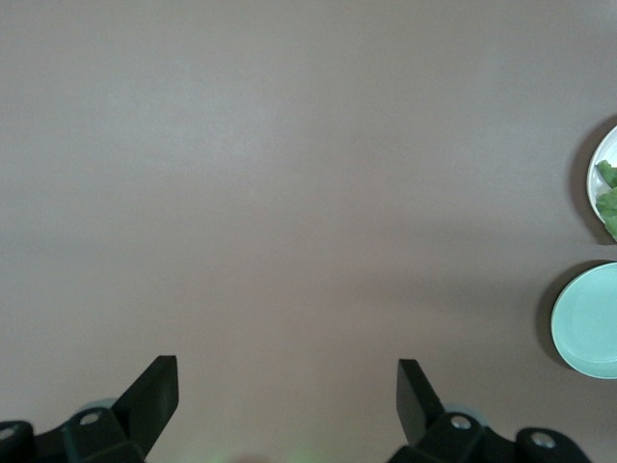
The scene depth at the surface at (301, 58) is 56.8 cm.
The camera sees the surface at (345, 124) at a depth of 58.1 cm.
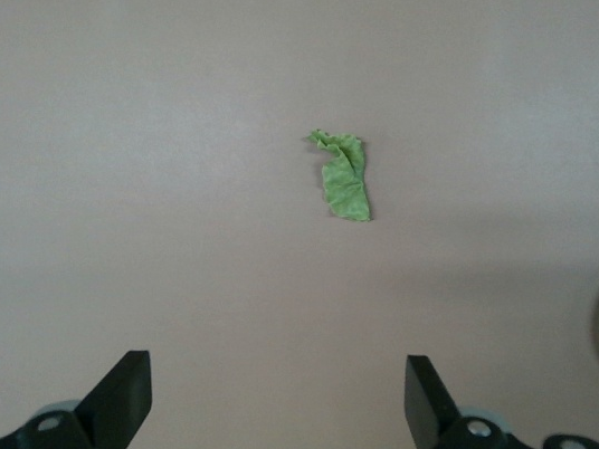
The scene depth at the surface at (236, 437) is 64.4 cm.
The camera sees the surface at (440, 228) at a depth of 59.0 cm.
